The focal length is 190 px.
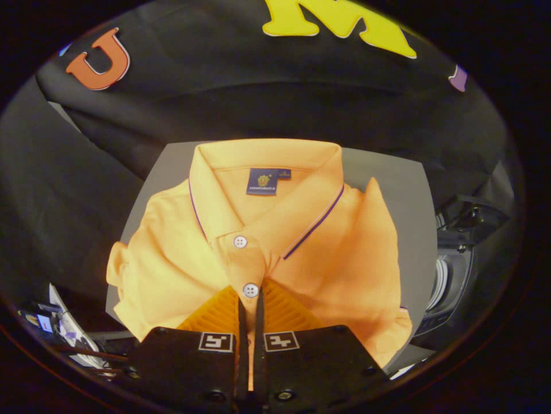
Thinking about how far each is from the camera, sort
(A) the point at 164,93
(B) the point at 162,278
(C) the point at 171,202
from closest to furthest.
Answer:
1. (B) the point at 162,278
2. (C) the point at 171,202
3. (A) the point at 164,93

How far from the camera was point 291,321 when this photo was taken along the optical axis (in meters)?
0.083

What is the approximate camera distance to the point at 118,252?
0.469 ft

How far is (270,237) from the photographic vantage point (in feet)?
0.471

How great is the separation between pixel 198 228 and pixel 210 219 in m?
0.017

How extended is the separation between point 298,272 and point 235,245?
56 mm

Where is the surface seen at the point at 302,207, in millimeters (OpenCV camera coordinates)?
(22, 0, 152)

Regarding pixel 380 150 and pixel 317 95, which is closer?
pixel 317 95

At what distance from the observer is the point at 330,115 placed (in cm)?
50.8

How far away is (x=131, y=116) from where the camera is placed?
46.1cm

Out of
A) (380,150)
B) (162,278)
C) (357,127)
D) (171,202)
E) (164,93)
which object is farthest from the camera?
(380,150)

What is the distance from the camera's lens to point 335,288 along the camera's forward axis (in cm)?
12.4

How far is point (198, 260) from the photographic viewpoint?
0.143 metres

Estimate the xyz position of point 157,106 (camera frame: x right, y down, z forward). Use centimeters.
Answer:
(-39.4, -41.1, 44.8)

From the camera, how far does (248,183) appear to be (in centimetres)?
17.6

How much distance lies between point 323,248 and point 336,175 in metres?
0.077

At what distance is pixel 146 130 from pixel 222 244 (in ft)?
2.494

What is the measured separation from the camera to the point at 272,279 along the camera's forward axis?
0.133 meters

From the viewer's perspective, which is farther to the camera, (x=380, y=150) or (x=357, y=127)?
(x=380, y=150)

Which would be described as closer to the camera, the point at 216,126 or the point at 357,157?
the point at 357,157

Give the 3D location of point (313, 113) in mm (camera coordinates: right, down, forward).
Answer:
(130, -336, 506)

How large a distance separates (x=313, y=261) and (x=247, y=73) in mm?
511

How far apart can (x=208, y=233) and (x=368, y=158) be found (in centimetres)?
20.8
